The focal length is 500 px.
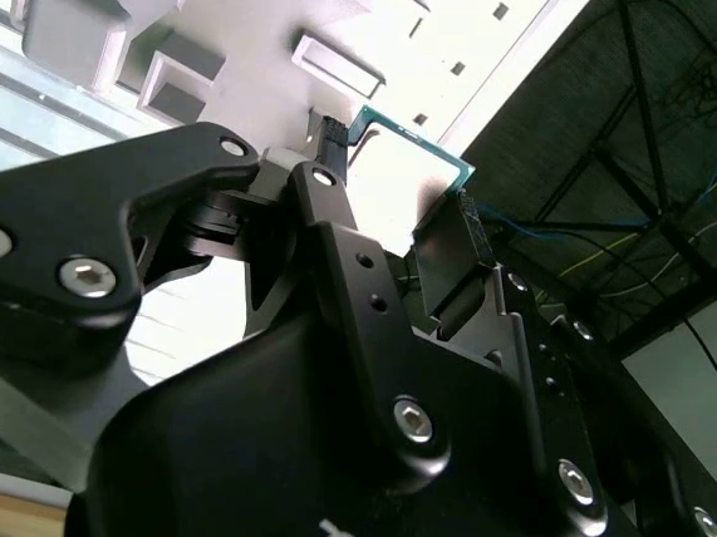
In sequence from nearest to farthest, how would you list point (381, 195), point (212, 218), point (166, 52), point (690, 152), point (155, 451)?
1. point (155, 451)
2. point (212, 218)
3. point (381, 195)
4. point (166, 52)
5. point (690, 152)

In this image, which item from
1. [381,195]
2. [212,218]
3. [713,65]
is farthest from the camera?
[713,65]

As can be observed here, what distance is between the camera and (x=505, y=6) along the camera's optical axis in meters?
0.298

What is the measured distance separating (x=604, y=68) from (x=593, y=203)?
35.8cm

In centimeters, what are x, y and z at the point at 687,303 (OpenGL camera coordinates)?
(76.3, -8.0, -114.8)

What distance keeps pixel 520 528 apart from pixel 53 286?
0.236 feet

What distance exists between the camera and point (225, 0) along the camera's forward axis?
0.284 meters

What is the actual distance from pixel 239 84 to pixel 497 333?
0.266 metres

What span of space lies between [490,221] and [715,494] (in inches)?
52.04

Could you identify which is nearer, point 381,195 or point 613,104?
point 381,195

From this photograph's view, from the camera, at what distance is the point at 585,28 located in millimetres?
1087

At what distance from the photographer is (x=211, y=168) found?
0.321 feet

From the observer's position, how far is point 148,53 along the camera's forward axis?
30.3 centimetres

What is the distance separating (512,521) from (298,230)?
6.3cm

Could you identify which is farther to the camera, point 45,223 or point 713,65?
point 713,65

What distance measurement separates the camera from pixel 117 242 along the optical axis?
0.235ft

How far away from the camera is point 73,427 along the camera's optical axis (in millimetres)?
61

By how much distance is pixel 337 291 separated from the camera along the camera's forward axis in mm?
82

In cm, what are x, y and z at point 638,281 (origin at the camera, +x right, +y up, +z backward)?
(86.2, -4.1, -152.9)

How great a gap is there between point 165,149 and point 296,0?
23.1 centimetres

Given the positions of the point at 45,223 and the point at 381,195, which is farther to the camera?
the point at 381,195

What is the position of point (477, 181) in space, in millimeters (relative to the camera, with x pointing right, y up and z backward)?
(313, 228, -1312)

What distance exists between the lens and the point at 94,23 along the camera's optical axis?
0.163 meters
